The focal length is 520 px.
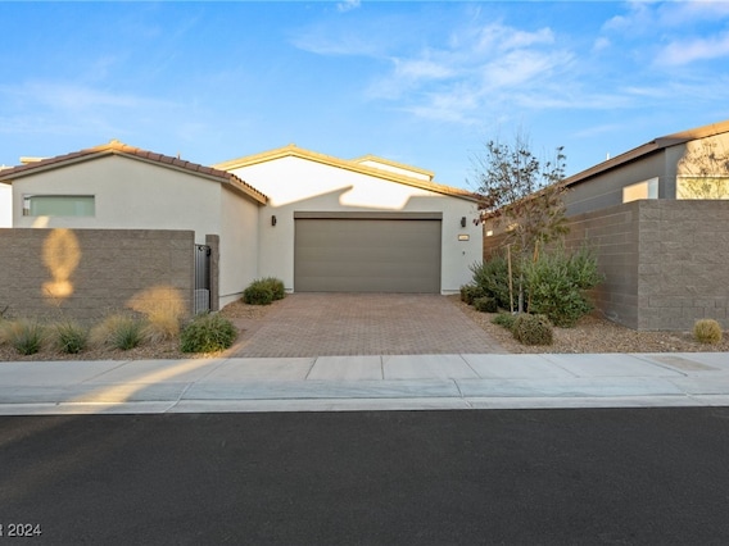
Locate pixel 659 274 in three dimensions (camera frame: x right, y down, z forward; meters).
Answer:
(6.54, 0.04, 11.32)

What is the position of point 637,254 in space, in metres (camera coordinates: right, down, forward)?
(6.07, -0.41, 11.36)

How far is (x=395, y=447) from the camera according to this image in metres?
5.26

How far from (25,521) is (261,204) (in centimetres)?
1527

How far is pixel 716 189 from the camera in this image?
44.3 feet

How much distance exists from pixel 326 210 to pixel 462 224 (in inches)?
194

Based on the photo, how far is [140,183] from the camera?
14979 millimetres

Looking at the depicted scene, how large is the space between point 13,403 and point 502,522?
6690 millimetres

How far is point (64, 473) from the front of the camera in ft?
15.7

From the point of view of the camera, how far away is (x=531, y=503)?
4.03 m

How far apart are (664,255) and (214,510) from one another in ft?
35.7

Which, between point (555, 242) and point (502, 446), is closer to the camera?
point (502, 446)

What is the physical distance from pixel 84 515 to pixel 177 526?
0.78m

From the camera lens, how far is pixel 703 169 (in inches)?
528

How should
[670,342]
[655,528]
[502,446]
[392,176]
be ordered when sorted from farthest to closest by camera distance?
[392,176] → [670,342] → [502,446] → [655,528]

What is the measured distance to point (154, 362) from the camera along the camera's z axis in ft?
30.4

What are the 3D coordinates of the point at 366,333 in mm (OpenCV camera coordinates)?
(47, 1370, 11660)

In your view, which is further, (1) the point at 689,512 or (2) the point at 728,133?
(2) the point at 728,133

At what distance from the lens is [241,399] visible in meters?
7.15

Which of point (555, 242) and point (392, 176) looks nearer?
point (555, 242)

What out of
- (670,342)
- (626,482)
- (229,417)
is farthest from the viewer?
(670,342)

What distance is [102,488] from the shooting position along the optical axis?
4439 millimetres

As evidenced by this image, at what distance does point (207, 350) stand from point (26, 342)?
3.32m
